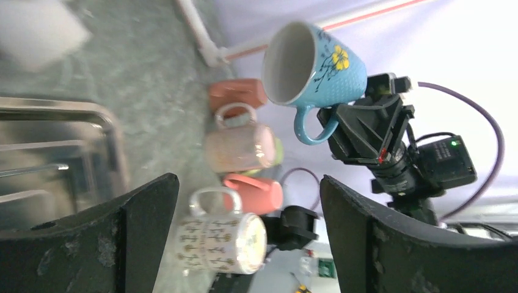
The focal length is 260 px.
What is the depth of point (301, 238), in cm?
53.6
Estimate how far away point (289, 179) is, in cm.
87.8
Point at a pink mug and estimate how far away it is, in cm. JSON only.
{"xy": [259, 190], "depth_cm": 51.3}
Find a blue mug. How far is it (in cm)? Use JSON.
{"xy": [313, 69], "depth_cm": 23.4}
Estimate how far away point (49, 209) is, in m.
0.254
